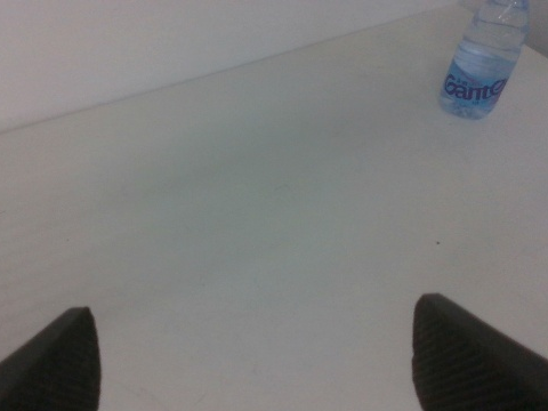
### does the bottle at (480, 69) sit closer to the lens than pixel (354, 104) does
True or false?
True.

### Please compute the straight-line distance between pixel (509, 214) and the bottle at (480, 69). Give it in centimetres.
Somewhere around 16.0 centimetres.

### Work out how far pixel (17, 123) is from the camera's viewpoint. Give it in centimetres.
Pixel (17, 123) sits about 57.3 centimetres away.

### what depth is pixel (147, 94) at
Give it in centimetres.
I'd estimate 65.7 centimetres.

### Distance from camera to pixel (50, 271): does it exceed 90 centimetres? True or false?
False.

